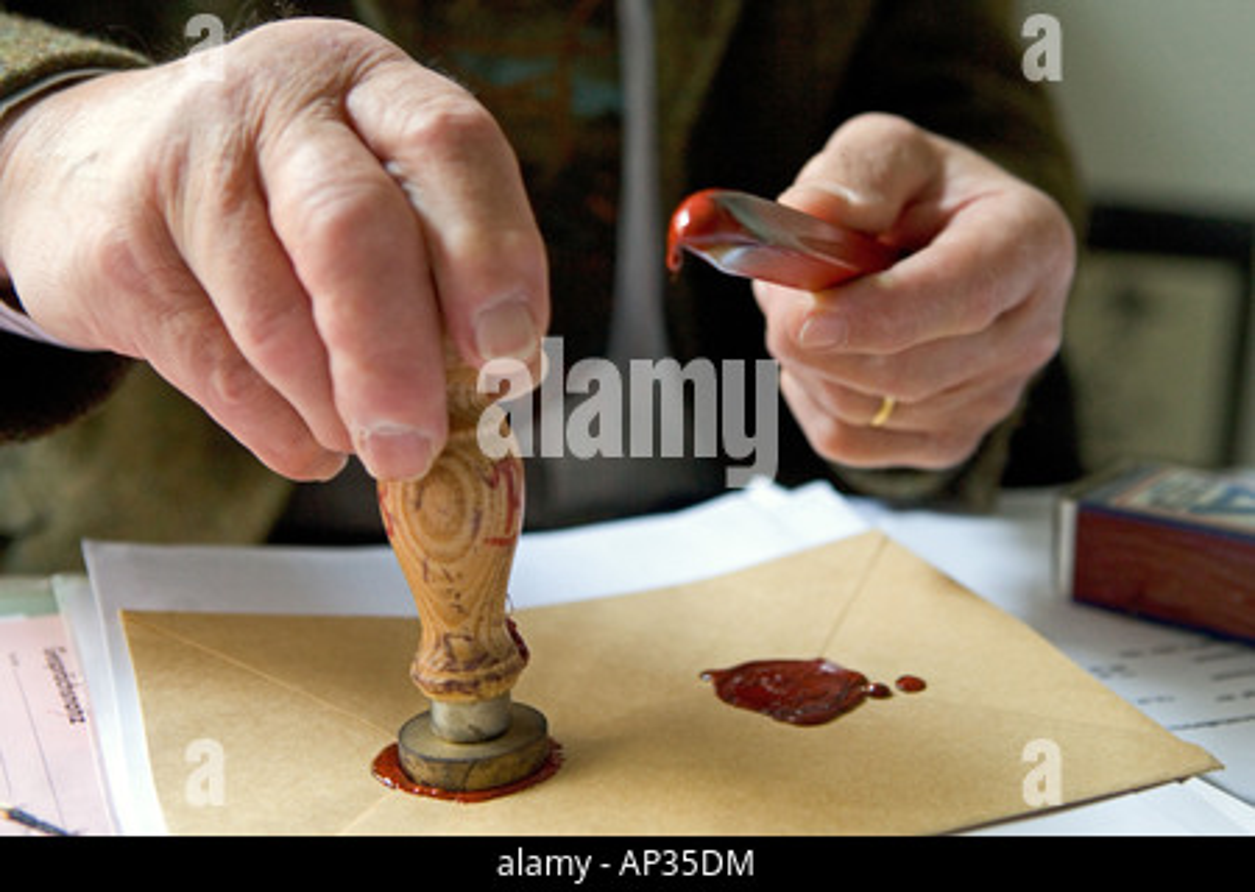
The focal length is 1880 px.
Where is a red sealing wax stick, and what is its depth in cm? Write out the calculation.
Position in the image: (771, 241)
Edge pixels: (673, 224), (891, 263)
Size in the image = sqrt((891 - 673)**2 + (263 - 224)**2) = 221 px
True size ~ 4.5 cm
Distance = focal length * true size / size in the image = 1880 * 4.5 / 221 = 38.3 cm
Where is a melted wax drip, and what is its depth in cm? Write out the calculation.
Position in the image: (801, 689)
Edge pixels: (704, 678), (921, 689)
Size in the image = sqrt((921 - 704)**2 + (689 - 678)**2) = 217 px
True size ~ 4.6 cm
Distance = focal length * true size / size in the image = 1880 * 4.6 / 217 = 39.9 cm
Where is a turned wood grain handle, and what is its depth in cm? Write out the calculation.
Position in the image: (461, 553)
Edge pixels: (455, 360), (461, 701)
Size in the image = sqrt((461 - 455)**2 + (701 - 360)**2) = 341 px
True size ~ 6.5 cm
Distance = focal length * true size / size in the image = 1880 * 6.5 / 341 = 35.8 cm
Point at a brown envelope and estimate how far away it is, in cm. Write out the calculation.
Position in the image: (653, 709)
Edge pixels: (151, 717), (1197, 751)
Size in the image = sqrt((1197 - 151)**2 + (751 - 717)**2) = 1047 px
True size ~ 21.4 cm
Distance = focal length * true size / size in the image = 1880 * 21.4 / 1047 = 38.4 cm
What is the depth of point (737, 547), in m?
0.48
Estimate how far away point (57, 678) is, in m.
0.40
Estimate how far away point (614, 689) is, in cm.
40.1
